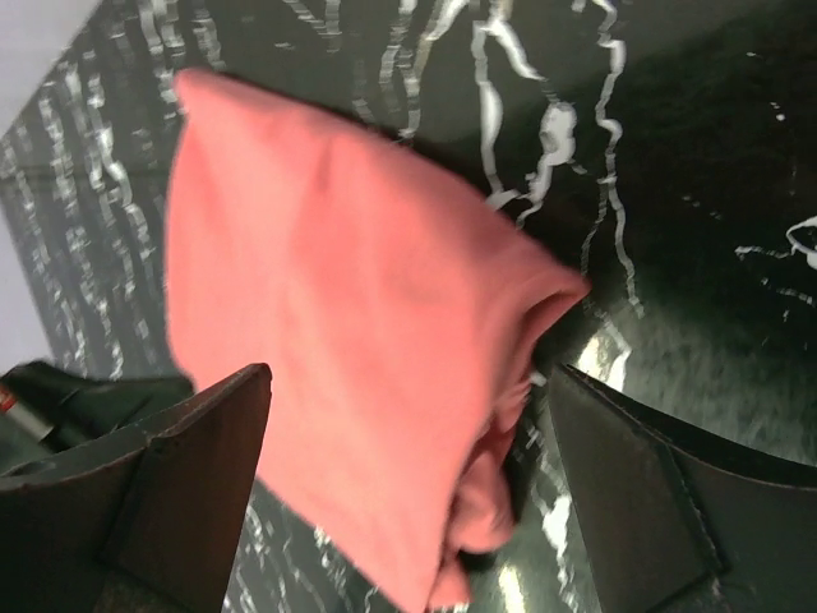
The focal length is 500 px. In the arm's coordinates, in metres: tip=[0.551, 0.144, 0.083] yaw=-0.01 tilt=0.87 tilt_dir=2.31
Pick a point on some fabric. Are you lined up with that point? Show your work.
Fabric: pixel (333, 261)
Spot straight below the gripper: (470, 346)
Offset right in the picture ~ -0.074 m
Offset up in the picture ~ 0.021 m
Picture right, in the arm's axes = (cos(yaw), sin(yaw)) = (cos(-0.01), sin(-0.01)) = (1.000, -0.010)
Picture up, in the arm's axes = (-sin(yaw), cos(yaw)) = (0.010, 1.000)
Move = offset right * picture right + offset up * picture up = -0.074 * (1.000, -0.010) + 0.021 * (0.010, 1.000) = (-0.074, 0.022) m
Target = tip + move = (0.551, 0.144) + (-0.074, 0.022) = (0.477, 0.166) m
Length of the move = sqrt((-0.074)**2 + 0.022**2) = 0.077 m
Lined up (within 0.02 m)? 0.077 >= 0.02, so no
